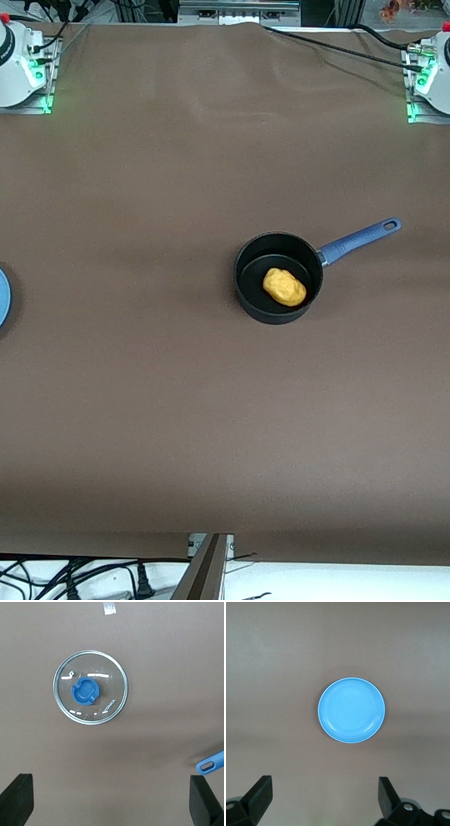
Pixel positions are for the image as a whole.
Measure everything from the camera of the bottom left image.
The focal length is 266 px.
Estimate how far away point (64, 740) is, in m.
0.63
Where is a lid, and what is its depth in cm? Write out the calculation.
Location: (112, 680)
Opposite edges: (90, 650), (90, 725)
Size in pixels = 725 − 650 = 75 px
Physical size ≈ 17.3 cm
Depth = focal length × physical size / size in pixels = 266 × 17.3 / 75 = 61.4 cm
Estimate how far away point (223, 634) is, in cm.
58.0
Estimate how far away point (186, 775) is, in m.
0.62
